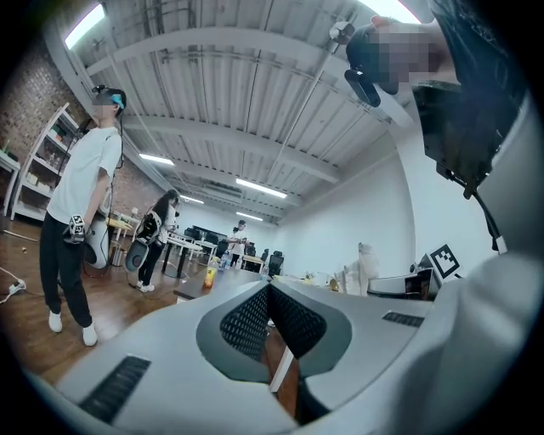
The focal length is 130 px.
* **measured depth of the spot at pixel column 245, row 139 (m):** 2.14
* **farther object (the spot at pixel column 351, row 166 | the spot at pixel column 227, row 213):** spot at pixel column 227, row 213
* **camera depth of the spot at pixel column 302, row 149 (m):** 2.34
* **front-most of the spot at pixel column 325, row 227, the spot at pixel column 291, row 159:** spot at pixel column 291, row 159
